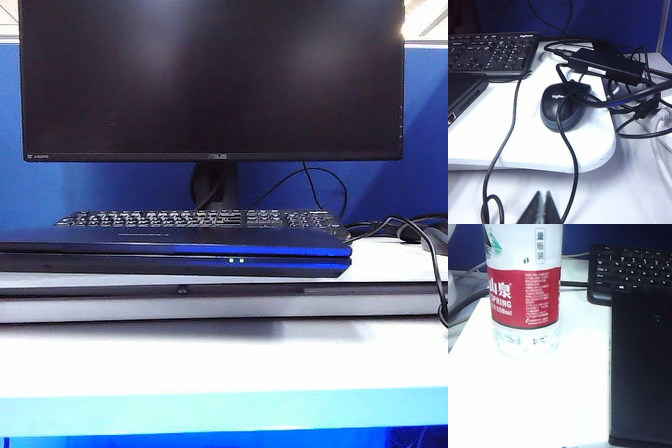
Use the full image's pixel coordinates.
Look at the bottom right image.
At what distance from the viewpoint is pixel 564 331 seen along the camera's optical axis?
1.020ft

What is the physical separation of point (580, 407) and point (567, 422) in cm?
1.7

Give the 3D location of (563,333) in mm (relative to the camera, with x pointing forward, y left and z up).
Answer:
(307, -4, 3)

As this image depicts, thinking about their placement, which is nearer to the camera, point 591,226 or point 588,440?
point 588,440

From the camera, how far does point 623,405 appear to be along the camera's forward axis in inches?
7.95

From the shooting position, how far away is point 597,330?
1.033ft

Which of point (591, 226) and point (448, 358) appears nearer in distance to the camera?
point (448, 358)

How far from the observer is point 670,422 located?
190mm

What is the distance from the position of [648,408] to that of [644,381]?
0.030 m

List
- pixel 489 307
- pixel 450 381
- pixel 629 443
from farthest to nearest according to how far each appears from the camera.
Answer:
pixel 489 307 > pixel 450 381 > pixel 629 443

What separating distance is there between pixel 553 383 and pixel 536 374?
0.019 metres

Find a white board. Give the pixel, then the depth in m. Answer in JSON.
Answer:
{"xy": [517, 399], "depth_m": 0.225}

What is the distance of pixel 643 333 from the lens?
0.953ft

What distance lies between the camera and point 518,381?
241 millimetres

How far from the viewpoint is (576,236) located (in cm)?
56.1

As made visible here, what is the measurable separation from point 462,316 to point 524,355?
0.190 meters

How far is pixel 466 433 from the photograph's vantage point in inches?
7.85

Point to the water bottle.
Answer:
[523, 271]

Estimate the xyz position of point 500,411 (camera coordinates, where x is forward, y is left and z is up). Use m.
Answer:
(0.215, 0.044, -0.056)
